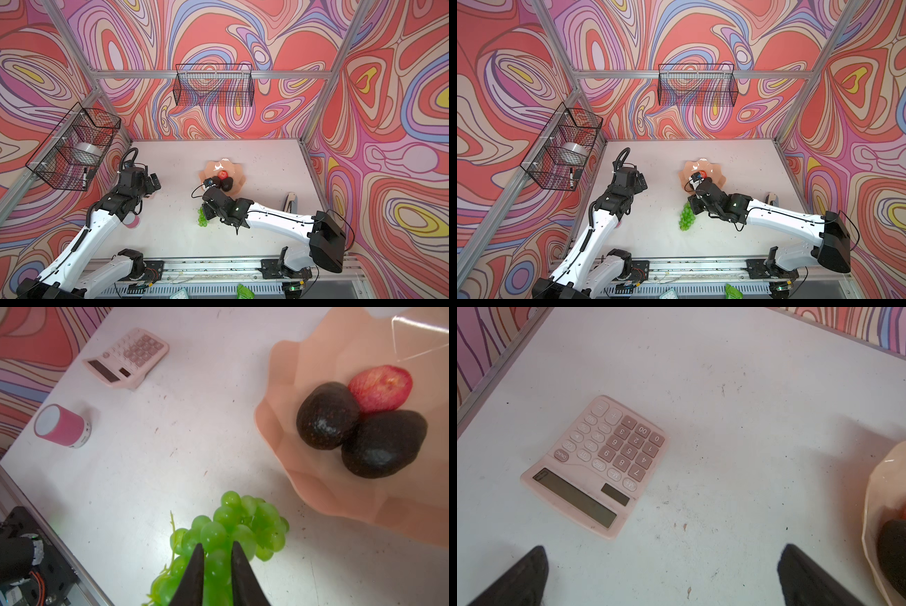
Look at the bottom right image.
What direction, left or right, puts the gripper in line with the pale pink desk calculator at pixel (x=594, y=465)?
left
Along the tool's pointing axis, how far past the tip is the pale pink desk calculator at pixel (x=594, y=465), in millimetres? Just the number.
169
